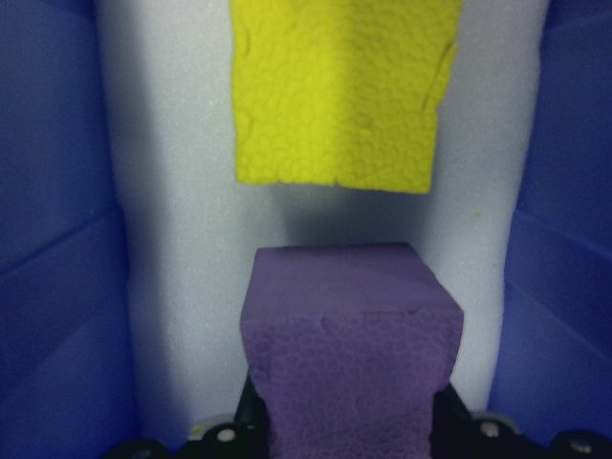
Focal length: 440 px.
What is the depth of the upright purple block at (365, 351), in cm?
12.5
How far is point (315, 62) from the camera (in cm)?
12.4
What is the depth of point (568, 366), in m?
0.168
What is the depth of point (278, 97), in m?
0.127
